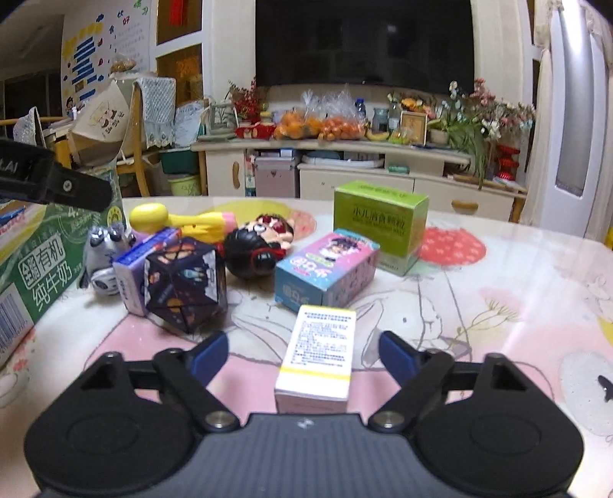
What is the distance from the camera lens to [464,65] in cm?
98.5

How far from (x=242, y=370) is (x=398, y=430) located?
13.0 cm

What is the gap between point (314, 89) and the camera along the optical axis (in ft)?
4.202

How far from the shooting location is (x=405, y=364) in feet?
0.329

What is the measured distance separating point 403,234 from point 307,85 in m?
1.405

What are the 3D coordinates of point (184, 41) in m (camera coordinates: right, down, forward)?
(-0.751, -1.406, 1.229)

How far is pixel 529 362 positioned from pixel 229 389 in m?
0.205

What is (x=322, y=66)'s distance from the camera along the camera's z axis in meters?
1.180

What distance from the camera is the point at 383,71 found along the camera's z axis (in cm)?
112.6

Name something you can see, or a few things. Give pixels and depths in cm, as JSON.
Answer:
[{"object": "dark patterned cube", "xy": [184, 283], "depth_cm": 16.9}, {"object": "blue-and-white box", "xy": [133, 276], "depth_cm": 18.2}, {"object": "yellow toy hammer", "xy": [172, 220], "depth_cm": 24.2}, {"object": "grey toy", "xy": [102, 260], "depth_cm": 19.9}, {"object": "pink-and-blue box", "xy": [325, 268], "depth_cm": 19.9}, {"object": "green box", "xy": [379, 221], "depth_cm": 24.5}]

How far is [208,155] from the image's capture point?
1.321 m

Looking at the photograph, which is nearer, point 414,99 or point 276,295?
point 276,295

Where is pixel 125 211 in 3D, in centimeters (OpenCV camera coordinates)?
(-32.7, -10.4, 43.9)

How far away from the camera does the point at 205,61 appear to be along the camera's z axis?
1.290 metres

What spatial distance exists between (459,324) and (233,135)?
1.405m

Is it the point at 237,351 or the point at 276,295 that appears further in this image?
the point at 276,295

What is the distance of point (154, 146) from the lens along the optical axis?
1.411 m
